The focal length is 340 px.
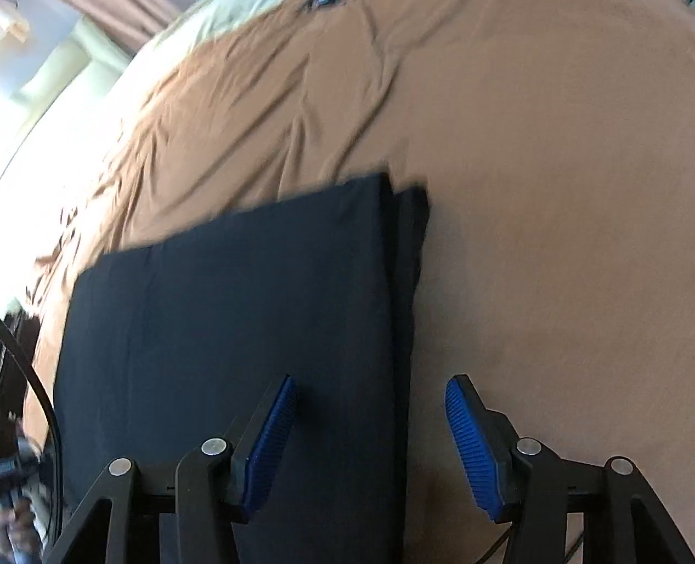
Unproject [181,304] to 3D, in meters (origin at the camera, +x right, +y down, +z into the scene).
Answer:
(-0.103, 0.013, 0.198)

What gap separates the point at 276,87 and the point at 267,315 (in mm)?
258

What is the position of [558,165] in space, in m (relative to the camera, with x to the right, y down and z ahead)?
(0.105, -0.061, 0.146)

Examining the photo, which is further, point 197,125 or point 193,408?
point 197,125

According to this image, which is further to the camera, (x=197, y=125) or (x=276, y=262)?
(x=197, y=125)

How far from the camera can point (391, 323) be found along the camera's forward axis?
137 mm

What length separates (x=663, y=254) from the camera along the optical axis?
10.7 centimetres

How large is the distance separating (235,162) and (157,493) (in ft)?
0.913

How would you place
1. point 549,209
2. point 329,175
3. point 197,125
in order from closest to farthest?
point 549,209, point 329,175, point 197,125

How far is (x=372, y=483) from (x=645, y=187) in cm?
18.3

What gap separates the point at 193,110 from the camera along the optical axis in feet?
1.363

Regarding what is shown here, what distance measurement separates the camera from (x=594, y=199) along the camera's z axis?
131 millimetres

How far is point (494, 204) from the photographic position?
0.511 feet

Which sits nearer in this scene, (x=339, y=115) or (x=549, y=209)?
(x=549, y=209)

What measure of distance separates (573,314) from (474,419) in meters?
0.072

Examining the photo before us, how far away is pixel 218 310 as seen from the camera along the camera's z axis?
179 millimetres

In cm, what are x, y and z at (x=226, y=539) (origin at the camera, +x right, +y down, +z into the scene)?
(-2.4, 4.7, 4.9)

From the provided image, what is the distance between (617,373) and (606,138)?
4.83 inches

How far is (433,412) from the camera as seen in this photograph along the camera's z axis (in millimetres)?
135

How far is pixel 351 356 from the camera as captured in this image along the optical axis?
0.443 ft

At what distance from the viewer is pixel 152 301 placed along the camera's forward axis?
0.215 metres

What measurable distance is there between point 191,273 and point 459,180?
16.6 centimetres

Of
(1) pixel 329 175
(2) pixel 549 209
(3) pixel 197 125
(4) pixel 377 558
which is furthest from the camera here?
(3) pixel 197 125
